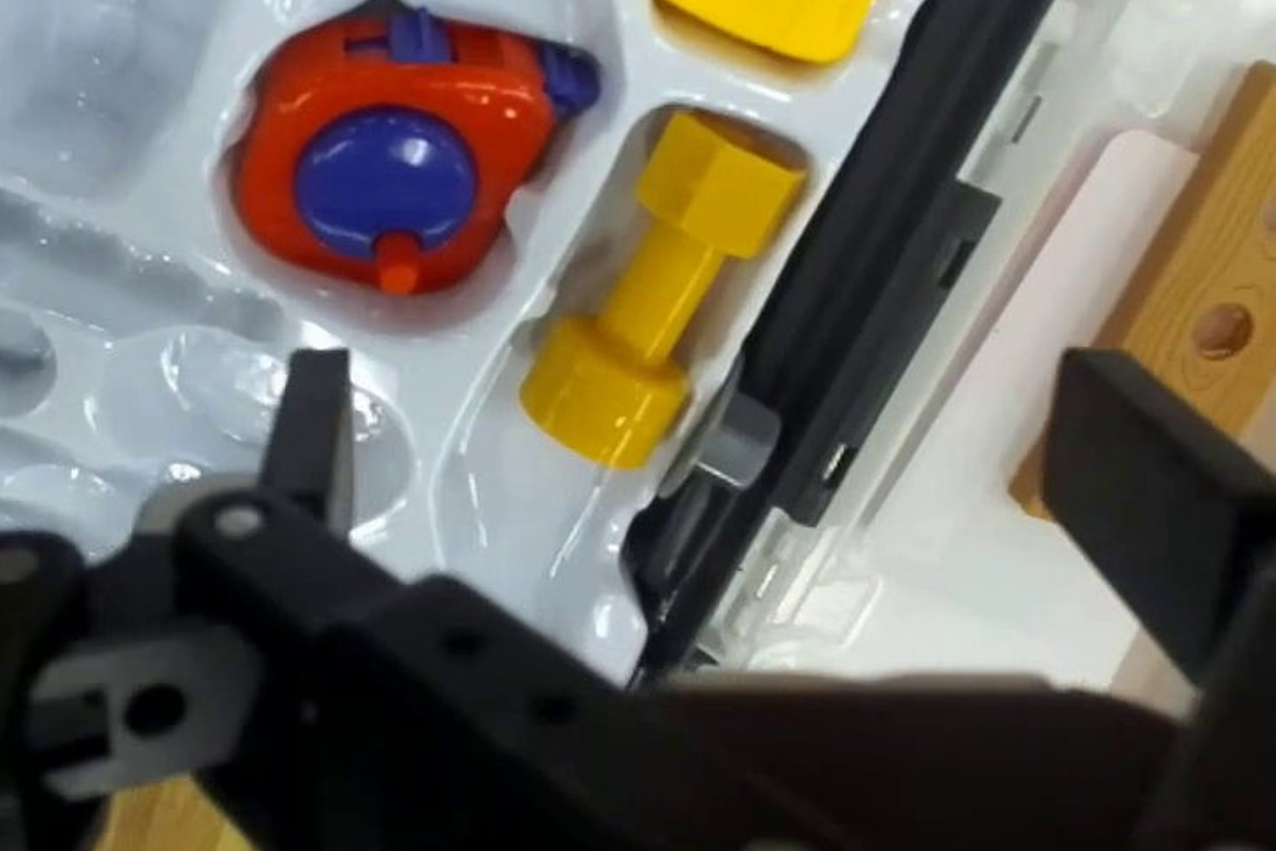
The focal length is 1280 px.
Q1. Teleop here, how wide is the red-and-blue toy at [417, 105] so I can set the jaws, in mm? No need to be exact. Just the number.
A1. 51

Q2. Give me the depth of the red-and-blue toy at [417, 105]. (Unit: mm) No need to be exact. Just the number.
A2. 232

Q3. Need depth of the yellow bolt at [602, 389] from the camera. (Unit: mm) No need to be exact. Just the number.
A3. 236

